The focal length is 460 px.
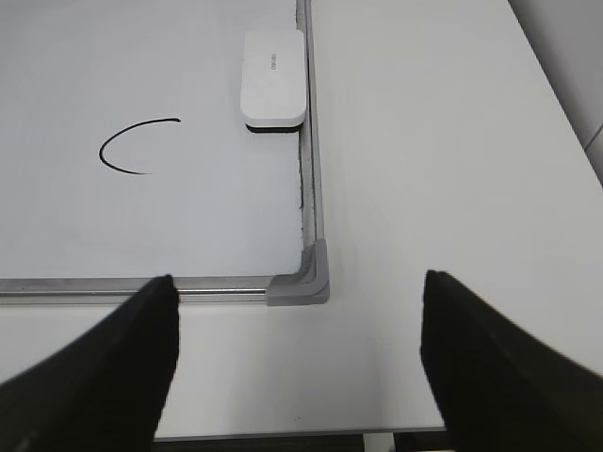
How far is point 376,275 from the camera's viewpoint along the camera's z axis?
35.5 centimetres

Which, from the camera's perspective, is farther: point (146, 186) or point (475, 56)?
point (475, 56)

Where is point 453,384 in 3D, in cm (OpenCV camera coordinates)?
(3.3, 3.8, 10.1)

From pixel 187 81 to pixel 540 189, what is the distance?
34.9 centimetres

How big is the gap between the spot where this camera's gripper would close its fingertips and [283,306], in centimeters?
22.4

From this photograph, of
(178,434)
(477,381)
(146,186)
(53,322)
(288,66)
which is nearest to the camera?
(477,381)

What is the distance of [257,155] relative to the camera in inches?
16.39

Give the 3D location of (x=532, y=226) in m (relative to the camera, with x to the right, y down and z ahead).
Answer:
(0.187, 0.014, 0.380)

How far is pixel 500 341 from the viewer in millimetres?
86

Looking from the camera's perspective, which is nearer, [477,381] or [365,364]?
[477,381]

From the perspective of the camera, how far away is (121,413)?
8.5 cm

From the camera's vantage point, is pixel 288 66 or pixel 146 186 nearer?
pixel 146 186

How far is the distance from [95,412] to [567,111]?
527mm

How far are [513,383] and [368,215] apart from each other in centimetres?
31.2

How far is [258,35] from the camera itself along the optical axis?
49.2cm

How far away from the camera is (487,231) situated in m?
0.38

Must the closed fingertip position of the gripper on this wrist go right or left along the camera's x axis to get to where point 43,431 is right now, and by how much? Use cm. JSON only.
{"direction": "left", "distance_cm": 3.2}

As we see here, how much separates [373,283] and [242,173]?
14.8 centimetres

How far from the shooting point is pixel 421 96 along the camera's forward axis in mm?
467

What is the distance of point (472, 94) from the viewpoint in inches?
18.45

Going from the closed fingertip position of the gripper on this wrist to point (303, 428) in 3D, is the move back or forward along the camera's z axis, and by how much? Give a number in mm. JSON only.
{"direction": "forward", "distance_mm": 174}

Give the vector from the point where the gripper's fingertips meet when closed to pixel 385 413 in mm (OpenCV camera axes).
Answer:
(54, 107, 179)

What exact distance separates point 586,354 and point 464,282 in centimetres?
9.2

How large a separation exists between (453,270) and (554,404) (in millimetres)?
303

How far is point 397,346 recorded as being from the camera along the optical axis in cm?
32.5

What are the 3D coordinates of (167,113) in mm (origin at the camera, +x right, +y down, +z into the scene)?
(-131, -92, 446)

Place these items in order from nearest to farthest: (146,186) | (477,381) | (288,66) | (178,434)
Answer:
(477,381), (178,434), (146,186), (288,66)
